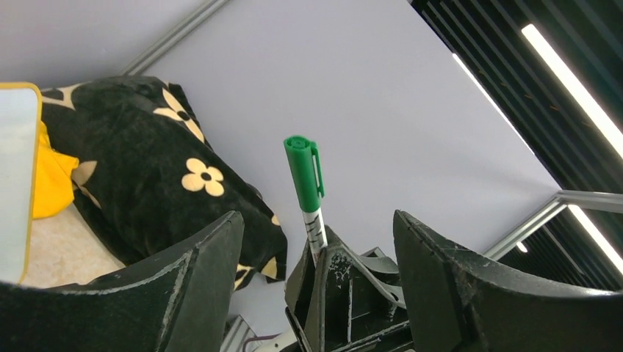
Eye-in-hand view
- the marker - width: 1.3 cm
